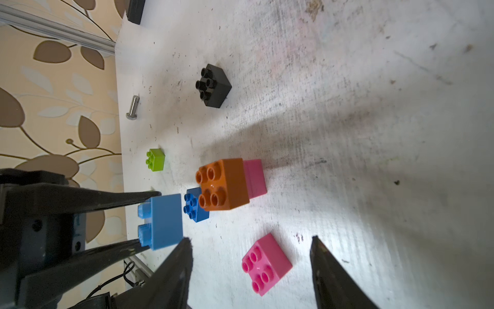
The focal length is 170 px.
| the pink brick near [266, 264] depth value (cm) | 14.1 |
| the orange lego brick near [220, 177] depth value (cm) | 11.8 |
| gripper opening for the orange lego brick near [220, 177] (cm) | 3.5 |
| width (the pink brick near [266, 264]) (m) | 0.036 |
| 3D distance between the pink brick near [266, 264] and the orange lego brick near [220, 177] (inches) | 3.2 |
